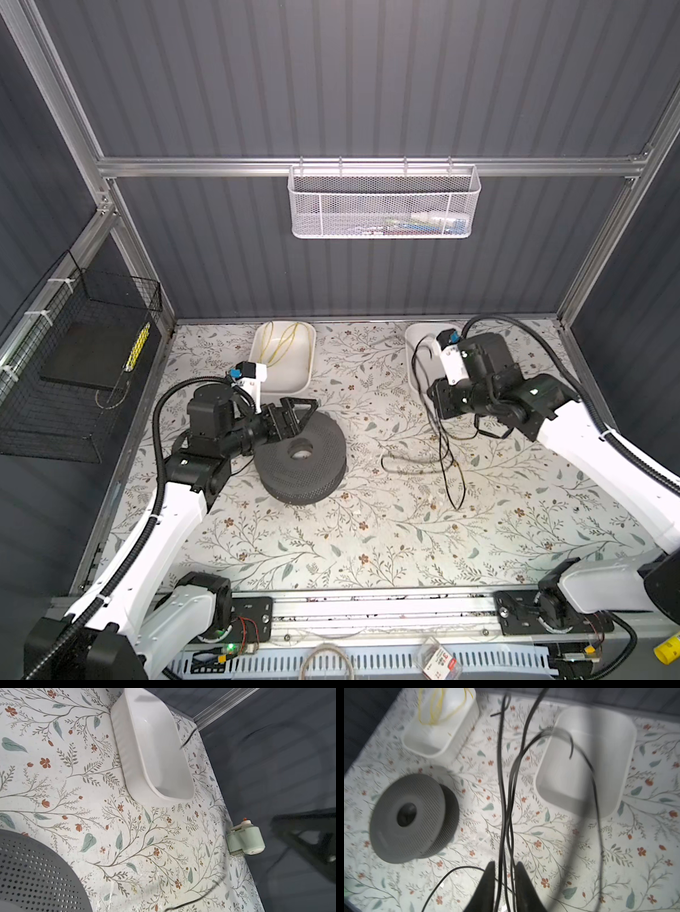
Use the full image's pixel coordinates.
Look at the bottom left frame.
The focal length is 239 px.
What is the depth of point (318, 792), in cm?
67.9
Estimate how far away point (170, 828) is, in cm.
51.5
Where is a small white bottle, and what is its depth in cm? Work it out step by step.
Location: (246, 840)
Edges: (227, 845), (260, 832)
Span in pixels = √((260 − 227)² + (845 − 832)²) = 35 px
Actual span ≈ 9.3 cm
Depth = focal length × actual span ÷ span in pixels = 239 × 9.3 ÷ 35 = 63.5 cm
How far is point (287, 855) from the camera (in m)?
0.726
